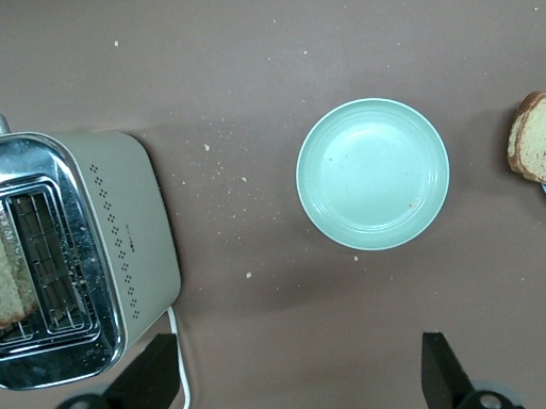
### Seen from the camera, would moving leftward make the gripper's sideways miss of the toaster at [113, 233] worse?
No.

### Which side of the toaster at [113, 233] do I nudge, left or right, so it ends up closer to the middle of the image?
Left.

